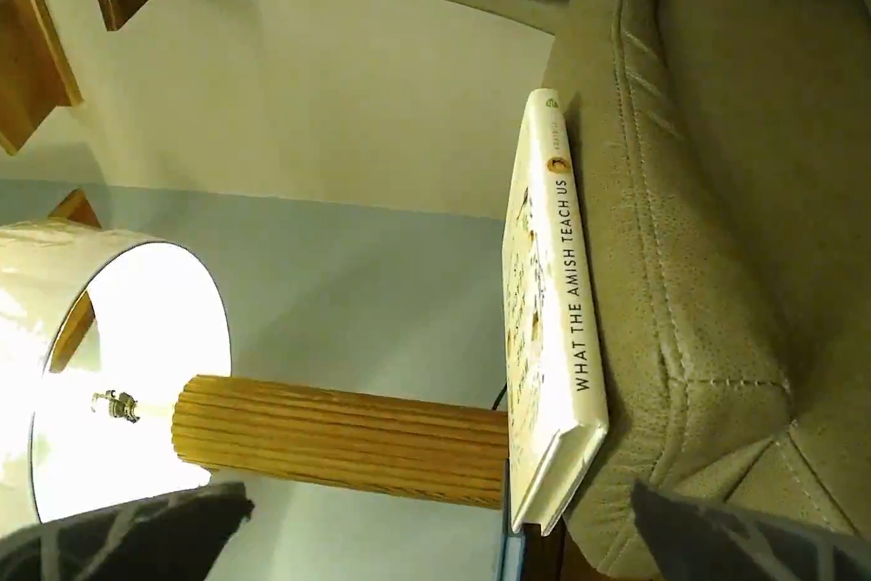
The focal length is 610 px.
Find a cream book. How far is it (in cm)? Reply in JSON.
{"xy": [555, 364], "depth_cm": 22.4}
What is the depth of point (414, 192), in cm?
151.3
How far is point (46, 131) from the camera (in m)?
1.54
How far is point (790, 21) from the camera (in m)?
0.38
